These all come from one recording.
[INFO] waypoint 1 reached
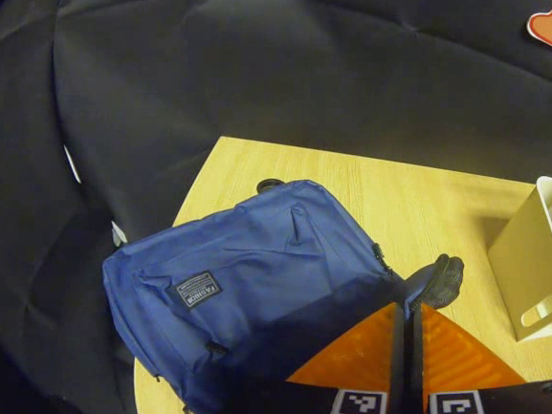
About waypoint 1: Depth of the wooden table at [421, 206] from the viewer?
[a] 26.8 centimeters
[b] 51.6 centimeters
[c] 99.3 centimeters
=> b
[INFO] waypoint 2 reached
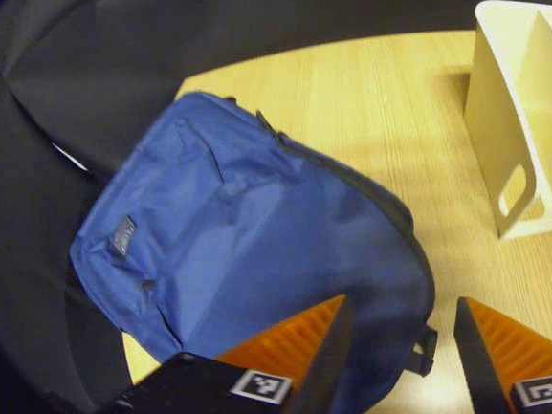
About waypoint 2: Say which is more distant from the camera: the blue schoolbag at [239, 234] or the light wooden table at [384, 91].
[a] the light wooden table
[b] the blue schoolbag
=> a
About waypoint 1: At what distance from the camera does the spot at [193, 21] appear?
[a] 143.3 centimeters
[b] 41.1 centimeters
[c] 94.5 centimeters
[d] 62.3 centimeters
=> b
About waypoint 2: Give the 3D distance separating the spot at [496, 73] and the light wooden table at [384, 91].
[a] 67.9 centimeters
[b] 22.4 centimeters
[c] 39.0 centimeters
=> b
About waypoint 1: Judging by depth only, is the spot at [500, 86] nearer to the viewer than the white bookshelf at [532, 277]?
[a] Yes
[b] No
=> b
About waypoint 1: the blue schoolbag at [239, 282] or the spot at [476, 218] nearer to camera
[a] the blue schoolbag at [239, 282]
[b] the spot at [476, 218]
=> a
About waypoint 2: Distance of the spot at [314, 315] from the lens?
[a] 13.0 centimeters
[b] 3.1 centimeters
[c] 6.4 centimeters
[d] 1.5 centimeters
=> a
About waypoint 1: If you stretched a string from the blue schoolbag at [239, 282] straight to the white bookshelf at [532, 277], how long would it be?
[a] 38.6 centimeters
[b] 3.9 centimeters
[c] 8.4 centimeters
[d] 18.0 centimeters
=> a
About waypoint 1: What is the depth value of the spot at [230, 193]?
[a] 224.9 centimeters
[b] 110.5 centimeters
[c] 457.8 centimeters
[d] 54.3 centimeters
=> d
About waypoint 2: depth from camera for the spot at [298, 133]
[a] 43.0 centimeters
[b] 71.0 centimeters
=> a
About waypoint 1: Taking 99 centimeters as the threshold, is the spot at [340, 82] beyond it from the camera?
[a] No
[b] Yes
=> a
